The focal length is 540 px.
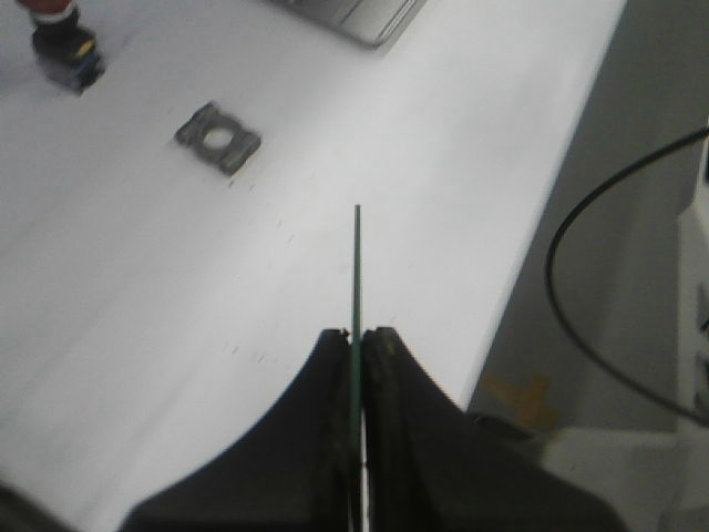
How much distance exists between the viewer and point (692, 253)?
44.4 centimetres

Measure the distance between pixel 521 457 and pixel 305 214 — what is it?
1.088 feet

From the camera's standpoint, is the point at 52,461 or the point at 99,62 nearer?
the point at 52,461

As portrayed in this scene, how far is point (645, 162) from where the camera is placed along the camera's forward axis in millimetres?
426

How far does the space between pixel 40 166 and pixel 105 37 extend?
0.138m

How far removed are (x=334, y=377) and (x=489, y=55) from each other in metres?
0.471

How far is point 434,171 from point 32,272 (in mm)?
289

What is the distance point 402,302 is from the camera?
368 millimetres

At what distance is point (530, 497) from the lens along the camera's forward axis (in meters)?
0.059

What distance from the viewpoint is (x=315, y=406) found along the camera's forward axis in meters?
0.087

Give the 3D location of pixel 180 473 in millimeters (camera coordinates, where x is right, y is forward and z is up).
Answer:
(-95, 298, -126)

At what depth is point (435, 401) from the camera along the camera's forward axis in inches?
3.49

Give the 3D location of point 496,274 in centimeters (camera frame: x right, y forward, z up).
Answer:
(10.1, 38.9, -2.3)

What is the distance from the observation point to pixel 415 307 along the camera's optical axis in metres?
0.368

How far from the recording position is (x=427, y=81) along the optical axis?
0.480 meters

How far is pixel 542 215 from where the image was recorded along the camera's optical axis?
42.4 cm

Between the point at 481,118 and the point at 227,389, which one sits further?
the point at 481,118

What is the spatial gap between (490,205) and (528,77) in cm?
15.6

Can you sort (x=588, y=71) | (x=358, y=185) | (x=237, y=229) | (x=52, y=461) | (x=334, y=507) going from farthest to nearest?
(x=588, y=71)
(x=358, y=185)
(x=237, y=229)
(x=52, y=461)
(x=334, y=507)

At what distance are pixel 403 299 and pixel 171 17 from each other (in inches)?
12.74

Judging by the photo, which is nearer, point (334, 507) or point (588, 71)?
point (334, 507)

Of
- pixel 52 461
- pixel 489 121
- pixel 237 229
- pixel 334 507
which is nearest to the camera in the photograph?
pixel 334 507

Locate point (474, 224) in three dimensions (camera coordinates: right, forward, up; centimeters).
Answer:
(9.0, 40.9, 1.3)
